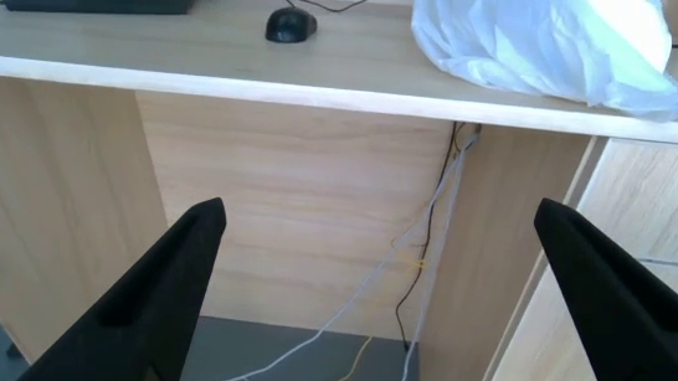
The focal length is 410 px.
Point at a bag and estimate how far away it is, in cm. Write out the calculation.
Pixel: (553, 47)
Edge pixels: (429, 58), (668, 58)
Size in the image = 668 - 429 = 239 px
Actual size ≈ 19.9 cm
Distance from the camera = focal length · actual size / size in the image = 410 · 19.9 / 239 = 34.1 cm
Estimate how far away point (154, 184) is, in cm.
98.3
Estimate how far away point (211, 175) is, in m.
0.96
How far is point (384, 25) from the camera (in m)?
0.54
